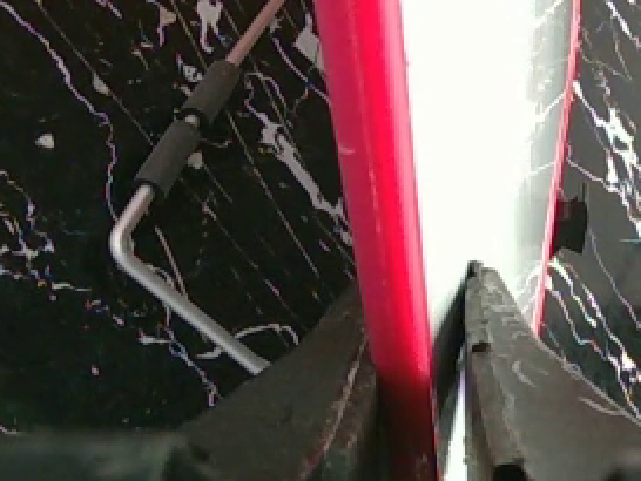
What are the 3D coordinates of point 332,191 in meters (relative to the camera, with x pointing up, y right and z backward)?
(0.018, 0.005, -0.334)

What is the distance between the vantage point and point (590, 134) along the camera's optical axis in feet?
1.60

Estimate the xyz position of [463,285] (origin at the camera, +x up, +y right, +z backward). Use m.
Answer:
(-0.006, 0.021, -0.133)

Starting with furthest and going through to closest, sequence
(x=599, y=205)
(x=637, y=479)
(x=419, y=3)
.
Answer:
1. (x=599, y=205)
2. (x=419, y=3)
3. (x=637, y=479)

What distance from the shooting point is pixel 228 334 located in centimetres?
28.3

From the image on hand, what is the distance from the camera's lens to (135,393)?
258 millimetres

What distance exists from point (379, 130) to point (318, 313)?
0.777 ft

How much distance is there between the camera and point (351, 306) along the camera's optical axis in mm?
128

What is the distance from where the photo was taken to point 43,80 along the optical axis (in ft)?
0.87

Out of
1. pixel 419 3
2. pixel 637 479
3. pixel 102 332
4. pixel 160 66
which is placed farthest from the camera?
pixel 160 66

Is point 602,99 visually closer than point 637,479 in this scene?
No

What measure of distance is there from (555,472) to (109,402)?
0.20m

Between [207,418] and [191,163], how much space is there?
0.21 m

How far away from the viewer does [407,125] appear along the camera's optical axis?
0.08m

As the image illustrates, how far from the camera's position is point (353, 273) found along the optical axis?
1.080 feet

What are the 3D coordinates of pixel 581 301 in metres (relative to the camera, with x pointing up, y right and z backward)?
(-0.029, 0.125, -0.431)

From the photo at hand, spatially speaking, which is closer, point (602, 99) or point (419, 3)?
point (419, 3)

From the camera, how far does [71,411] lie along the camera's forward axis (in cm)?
24.5

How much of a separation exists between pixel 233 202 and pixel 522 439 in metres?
0.23

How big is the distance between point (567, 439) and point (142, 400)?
0.634 feet

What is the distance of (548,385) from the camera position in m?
0.10

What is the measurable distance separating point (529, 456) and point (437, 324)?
35 millimetres
